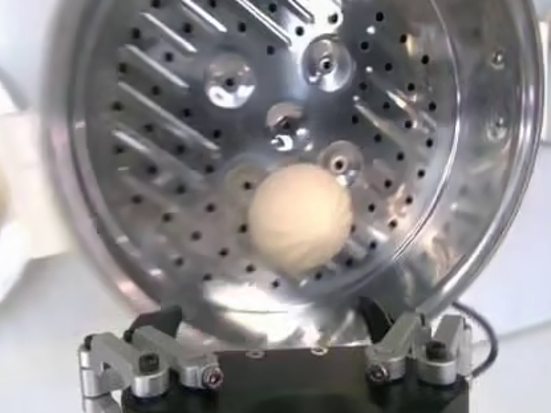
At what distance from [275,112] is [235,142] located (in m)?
0.036

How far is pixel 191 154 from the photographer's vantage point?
308mm

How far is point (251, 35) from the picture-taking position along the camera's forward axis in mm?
301

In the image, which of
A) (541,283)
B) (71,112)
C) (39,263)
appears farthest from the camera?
(541,283)

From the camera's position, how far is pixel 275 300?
0.339 meters

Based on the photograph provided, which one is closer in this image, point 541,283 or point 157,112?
point 157,112

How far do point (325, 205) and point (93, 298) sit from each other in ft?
0.992

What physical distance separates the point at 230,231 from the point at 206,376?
18.9cm

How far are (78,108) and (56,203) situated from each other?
2.24 inches

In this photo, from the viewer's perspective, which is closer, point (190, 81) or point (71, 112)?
point (71, 112)

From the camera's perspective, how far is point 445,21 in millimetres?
320

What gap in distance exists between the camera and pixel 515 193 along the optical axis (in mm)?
300

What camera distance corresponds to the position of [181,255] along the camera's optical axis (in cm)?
32.1

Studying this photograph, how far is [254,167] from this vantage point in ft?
1.059

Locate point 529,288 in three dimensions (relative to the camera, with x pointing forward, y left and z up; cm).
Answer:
(61.9, -34.8, -11.3)

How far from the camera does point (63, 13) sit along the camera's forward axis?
0.211m

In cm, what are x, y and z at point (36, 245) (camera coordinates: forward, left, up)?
(24.8, 14.1, -2.3)

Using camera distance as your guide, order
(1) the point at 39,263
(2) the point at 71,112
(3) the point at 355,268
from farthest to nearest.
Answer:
(1) the point at 39,263
(3) the point at 355,268
(2) the point at 71,112

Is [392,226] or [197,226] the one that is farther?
[392,226]

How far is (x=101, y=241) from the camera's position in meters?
0.243

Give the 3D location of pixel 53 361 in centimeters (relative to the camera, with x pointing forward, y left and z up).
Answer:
(46.5, 24.5, -17.1)

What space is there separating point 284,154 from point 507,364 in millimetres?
436

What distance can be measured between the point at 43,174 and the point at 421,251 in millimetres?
270
